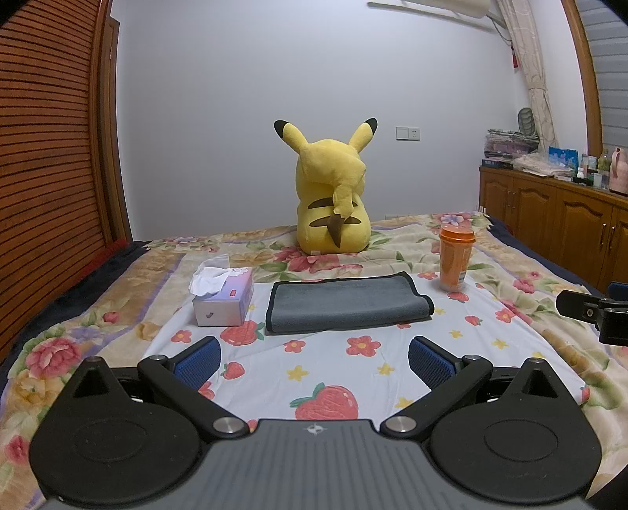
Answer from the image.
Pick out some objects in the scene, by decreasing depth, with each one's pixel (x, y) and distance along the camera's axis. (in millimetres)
1. white wall switch: [414, 133], 1735 mm
2. white wall switch: [402, 133], 1735 mm
3. yellow Pikachu plush toy: [332, 217], 832 mm
4. orange plastic cup: [457, 243], 556 mm
5. gray folded towel: [294, 307], 541 mm
6. purple tissue box: [228, 307], 502 mm
7. white strawberry print cloth: [366, 373], 389 mm

